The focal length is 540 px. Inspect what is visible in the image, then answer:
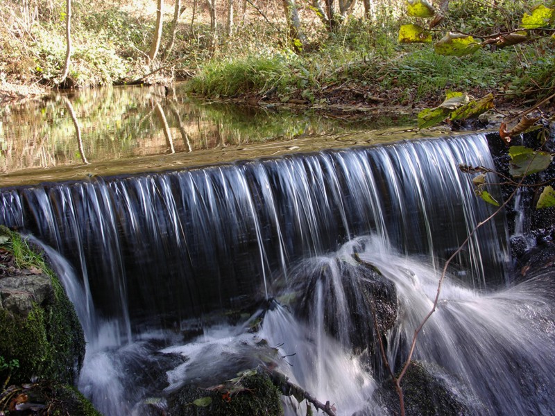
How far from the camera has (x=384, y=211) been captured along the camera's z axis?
488 cm

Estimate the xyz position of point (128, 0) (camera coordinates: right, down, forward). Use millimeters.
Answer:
(-7070, -9871, 25625)

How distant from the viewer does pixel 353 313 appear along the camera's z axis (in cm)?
371

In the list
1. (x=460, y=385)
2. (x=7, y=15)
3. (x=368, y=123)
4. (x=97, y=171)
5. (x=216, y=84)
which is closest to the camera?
(x=460, y=385)

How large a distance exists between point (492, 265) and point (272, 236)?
7.49 feet

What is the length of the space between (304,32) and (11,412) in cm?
1293

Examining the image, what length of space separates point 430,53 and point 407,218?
17.7 feet

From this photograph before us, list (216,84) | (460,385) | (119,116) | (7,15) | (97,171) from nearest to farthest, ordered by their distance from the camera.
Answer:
(460,385), (97,171), (119,116), (216,84), (7,15)

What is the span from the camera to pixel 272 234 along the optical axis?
4.42 metres

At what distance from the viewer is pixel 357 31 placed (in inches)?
513

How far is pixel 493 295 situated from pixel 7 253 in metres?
3.99

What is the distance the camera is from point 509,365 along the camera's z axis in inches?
151

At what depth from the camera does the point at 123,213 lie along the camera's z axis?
3943 mm

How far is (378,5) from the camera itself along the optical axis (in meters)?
15.3

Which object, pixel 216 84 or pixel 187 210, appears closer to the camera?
pixel 187 210

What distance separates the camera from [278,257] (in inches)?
173

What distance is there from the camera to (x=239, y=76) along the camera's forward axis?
11414 millimetres

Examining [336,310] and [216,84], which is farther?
[216,84]

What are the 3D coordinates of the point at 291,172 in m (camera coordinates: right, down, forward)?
(0.12, -0.30, 4.61)

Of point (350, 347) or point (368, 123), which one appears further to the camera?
point (368, 123)

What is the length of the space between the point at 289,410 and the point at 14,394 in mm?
1559

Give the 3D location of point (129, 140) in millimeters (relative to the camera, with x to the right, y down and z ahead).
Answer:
(-1754, -801, 6387)

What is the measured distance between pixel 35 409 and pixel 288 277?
224 cm
